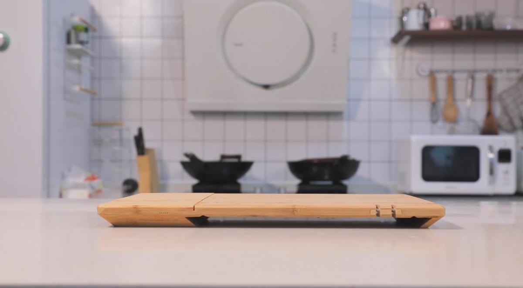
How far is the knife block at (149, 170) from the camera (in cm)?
235.9
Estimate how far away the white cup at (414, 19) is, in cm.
247.9
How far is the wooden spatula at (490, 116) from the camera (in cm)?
257.8
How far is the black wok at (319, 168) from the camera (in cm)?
220.1
